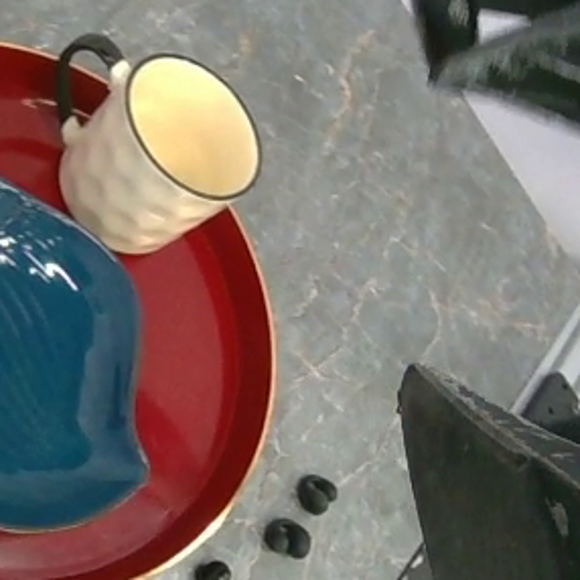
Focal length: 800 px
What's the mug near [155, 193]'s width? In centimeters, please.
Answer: 10.9cm.
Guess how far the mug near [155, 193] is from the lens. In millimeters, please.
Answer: 413mm.
